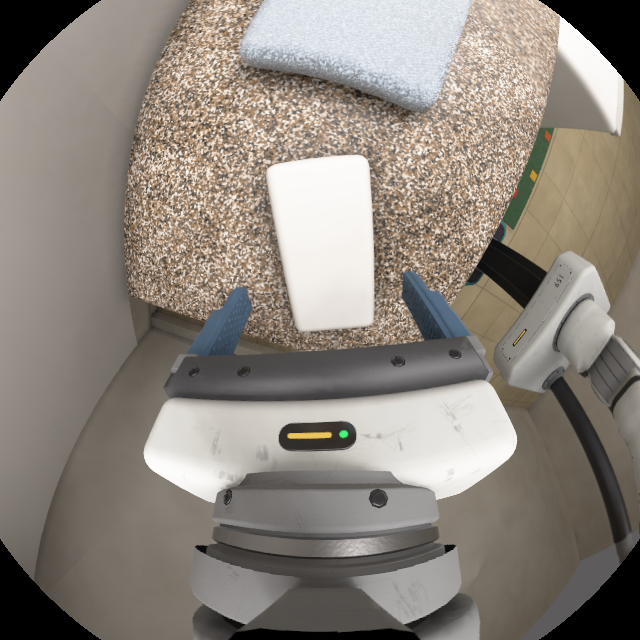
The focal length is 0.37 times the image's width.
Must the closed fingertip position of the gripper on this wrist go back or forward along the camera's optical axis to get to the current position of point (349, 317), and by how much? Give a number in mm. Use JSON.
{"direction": "forward", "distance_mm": 85}

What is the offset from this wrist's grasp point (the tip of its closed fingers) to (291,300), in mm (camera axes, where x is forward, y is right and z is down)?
(77, -33, 1)

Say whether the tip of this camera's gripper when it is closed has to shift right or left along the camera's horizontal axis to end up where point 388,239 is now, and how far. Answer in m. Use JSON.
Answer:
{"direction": "right", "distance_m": 0.069}

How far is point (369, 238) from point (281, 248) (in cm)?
8.1

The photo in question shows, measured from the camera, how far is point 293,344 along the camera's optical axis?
0.317 metres

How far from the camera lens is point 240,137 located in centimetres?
16.9

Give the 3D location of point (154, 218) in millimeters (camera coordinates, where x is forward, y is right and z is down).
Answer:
(211, -197, -121)

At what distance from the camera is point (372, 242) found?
20.4cm

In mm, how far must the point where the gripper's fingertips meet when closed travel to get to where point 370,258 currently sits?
75

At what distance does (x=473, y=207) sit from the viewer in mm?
201

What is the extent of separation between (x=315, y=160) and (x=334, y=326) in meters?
0.168

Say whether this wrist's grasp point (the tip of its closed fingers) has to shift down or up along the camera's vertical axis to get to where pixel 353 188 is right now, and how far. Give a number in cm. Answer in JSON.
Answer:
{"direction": "up", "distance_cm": 8.9}

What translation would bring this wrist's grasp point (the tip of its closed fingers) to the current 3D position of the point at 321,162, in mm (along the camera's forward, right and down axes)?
(-2, -2, -107)

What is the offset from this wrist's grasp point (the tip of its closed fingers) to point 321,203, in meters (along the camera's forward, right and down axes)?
(0.018, -0.002, -0.077)

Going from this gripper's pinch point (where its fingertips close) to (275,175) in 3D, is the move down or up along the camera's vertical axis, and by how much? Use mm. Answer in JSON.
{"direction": "up", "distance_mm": 99}

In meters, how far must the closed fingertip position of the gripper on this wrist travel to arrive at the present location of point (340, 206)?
0.079

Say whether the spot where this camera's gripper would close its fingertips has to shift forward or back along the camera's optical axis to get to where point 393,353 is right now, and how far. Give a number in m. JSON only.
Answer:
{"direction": "back", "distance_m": 0.089}

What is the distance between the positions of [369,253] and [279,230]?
85 mm

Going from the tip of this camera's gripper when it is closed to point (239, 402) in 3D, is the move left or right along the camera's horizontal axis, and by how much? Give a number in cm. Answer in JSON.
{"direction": "left", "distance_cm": 2.7}

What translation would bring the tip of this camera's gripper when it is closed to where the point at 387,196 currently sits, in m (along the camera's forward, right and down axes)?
(0.042, 0.064, -0.103)
